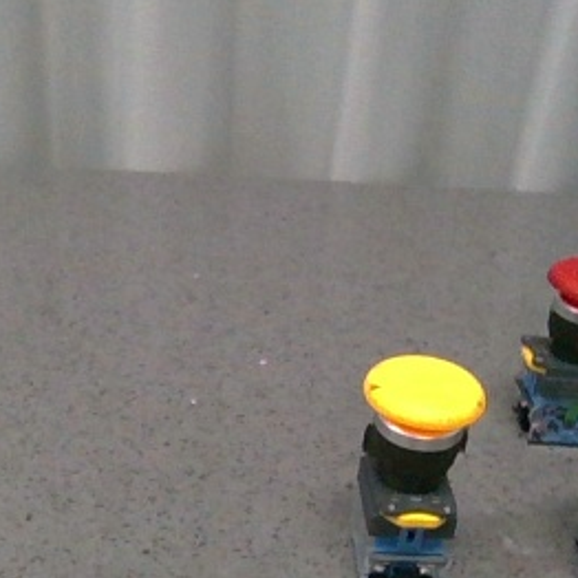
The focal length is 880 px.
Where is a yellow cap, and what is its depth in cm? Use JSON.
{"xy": [424, 395], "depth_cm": 27.9}
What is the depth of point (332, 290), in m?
0.51
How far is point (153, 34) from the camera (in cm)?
64.1
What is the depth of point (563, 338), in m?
0.37
